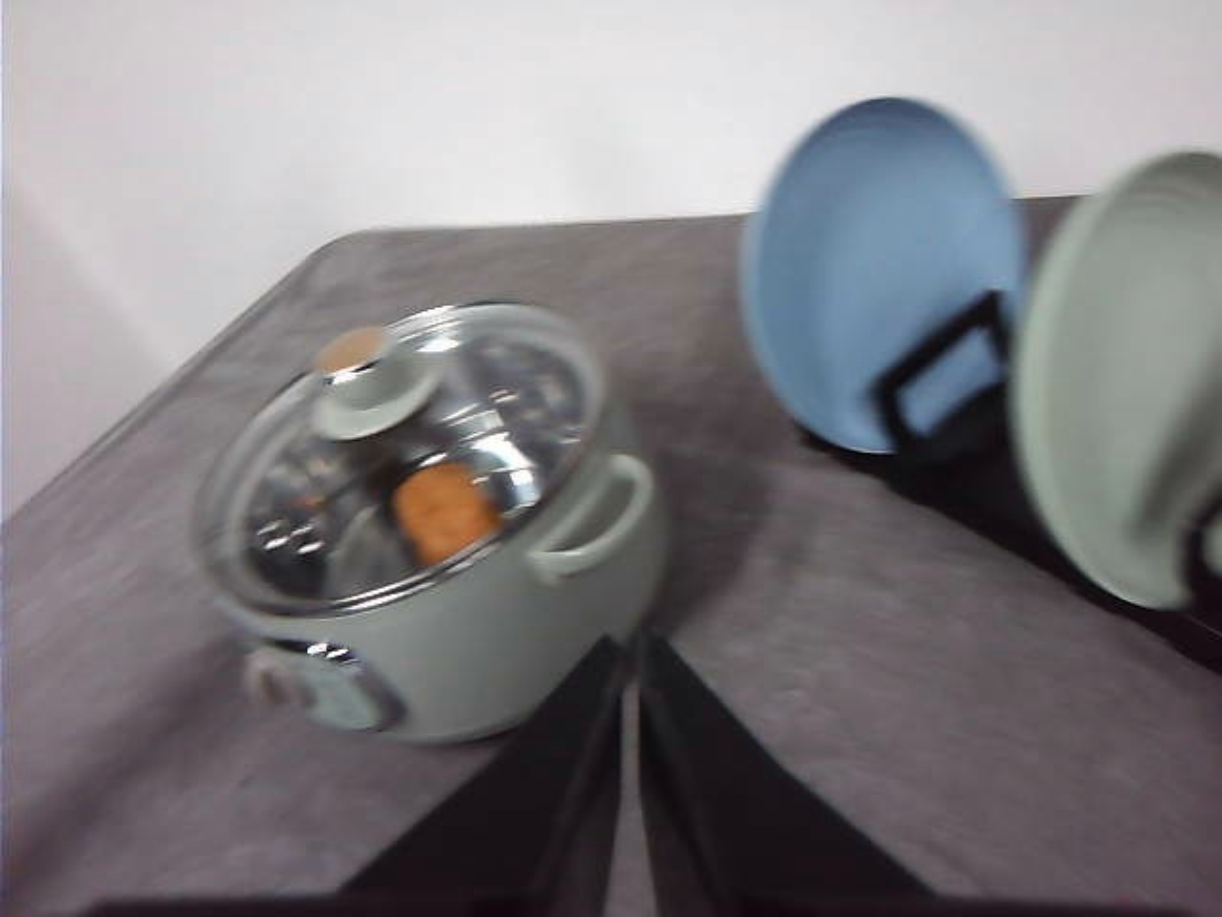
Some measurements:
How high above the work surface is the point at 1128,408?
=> 7.7 centimeters
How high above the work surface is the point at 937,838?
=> 0.0 centimeters
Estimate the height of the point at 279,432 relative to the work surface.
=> 13.6 centimeters
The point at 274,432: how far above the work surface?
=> 13.7 centimeters
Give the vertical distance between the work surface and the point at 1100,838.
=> 0.0 centimeters
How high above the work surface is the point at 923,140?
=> 15.3 centimeters
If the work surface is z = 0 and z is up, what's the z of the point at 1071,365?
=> 11.8 centimeters
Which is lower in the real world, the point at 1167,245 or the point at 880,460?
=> The point at 880,460
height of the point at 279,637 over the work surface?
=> 12.0 centimeters
